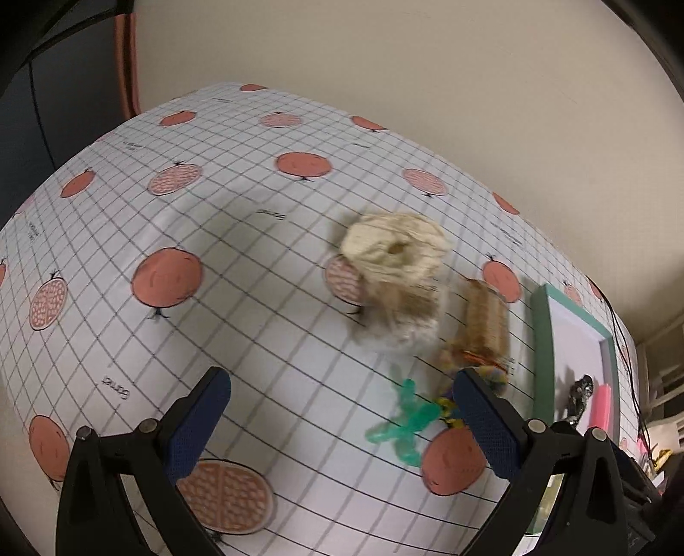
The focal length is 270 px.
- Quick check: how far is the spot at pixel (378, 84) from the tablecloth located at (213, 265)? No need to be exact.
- The vector from the spot at pixel (378, 84) to the tablecloth located at (213, 265) has a length of 0.47 metres.
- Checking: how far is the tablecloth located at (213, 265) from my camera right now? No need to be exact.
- Measured from the camera, the tablecloth located at (213, 265) is 0.21 metres away.
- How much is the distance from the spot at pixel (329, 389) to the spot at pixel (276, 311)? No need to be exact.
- The vector from the spot at pixel (329, 389) to the spot at pixel (276, 311) has a length of 0.07 metres.
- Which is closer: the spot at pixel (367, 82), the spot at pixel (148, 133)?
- The nearer to the camera, of the spot at pixel (367, 82) and the spot at pixel (148, 133), is the spot at pixel (148, 133).
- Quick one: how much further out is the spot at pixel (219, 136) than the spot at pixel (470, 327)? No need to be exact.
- The extra depth of the spot at pixel (219, 136) over the spot at pixel (470, 327) is 0.11 metres.
